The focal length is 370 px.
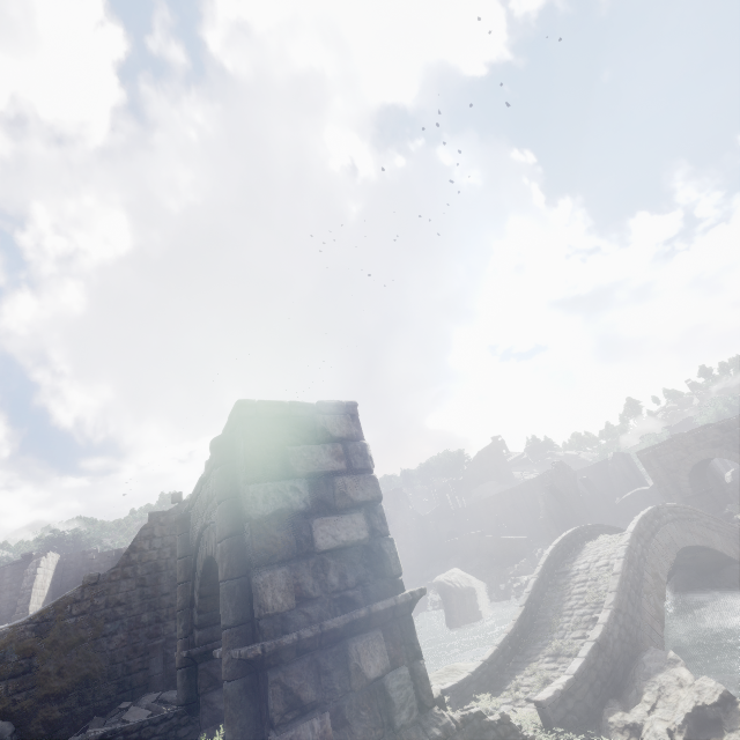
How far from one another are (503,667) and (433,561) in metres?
40.2

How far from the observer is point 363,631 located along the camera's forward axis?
5.79 metres

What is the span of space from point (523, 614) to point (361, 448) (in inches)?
461

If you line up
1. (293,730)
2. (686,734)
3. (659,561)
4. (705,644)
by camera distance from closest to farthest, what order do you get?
(293,730) < (686,734) < (659,561) < (705,644)

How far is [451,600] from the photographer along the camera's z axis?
3073cm

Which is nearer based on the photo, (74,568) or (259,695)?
(259,695)

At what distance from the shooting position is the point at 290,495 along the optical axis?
20.6ft

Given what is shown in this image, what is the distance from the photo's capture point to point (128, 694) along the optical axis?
12.0m

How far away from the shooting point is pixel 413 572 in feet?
153

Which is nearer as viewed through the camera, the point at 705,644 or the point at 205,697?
the point at 205,697

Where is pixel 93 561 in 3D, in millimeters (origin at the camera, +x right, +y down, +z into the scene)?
(-21190, 14643, 28312)

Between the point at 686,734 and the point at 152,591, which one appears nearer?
the point at 686,734

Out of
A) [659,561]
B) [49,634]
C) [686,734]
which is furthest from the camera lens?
[659,561]

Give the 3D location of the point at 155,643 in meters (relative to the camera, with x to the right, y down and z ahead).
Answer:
(-7.43, 9.47, 12.81)

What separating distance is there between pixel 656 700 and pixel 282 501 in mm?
10214

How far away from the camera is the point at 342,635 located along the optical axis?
18.3ft

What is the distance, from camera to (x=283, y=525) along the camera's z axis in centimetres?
607

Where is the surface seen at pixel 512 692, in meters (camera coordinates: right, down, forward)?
(4.28, 9.66, 11.09)

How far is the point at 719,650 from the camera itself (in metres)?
13.9

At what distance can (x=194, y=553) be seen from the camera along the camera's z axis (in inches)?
373

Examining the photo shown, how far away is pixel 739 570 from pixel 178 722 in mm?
21452

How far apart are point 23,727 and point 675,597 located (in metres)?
25.2

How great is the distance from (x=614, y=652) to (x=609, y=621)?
0.76 meters
